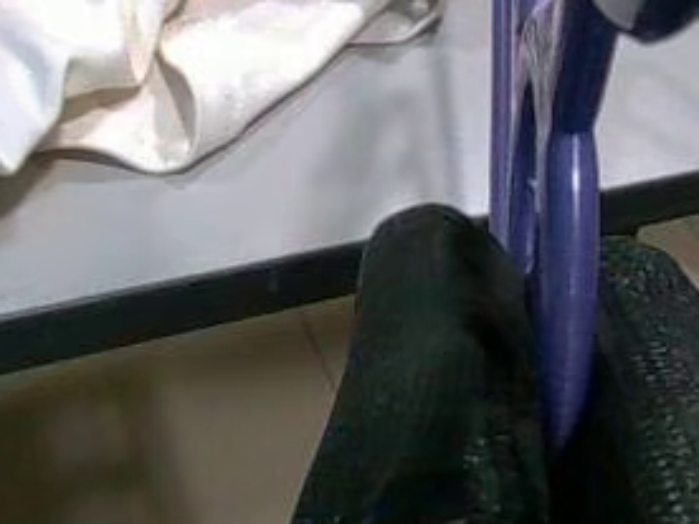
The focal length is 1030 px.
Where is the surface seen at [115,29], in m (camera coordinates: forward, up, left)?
(0.233, 0.053, 0.052)

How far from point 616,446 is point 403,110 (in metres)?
0.197

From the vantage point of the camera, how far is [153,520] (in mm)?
952

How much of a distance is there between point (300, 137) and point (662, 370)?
0.181 metres

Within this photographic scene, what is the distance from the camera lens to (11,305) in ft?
0.649

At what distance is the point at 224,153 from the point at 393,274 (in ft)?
0.530

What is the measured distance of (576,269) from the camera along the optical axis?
0.228 ft

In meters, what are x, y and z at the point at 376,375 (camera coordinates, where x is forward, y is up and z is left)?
(0.068, -0.008, -0.002)

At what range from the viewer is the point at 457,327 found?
0.069m

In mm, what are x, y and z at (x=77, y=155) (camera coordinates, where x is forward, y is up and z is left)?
(225, 23, 58)

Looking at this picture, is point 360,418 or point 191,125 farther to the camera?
point 191,125

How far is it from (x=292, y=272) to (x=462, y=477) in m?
0.160

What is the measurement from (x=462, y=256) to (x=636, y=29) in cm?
2.6

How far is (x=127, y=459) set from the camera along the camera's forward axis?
99.2 cm

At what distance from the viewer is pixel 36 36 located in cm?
22.1

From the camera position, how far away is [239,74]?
0.239 meters

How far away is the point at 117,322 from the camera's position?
20.8 cm

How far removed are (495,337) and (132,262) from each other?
14.9 centimetres

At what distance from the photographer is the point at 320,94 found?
0.830 ft
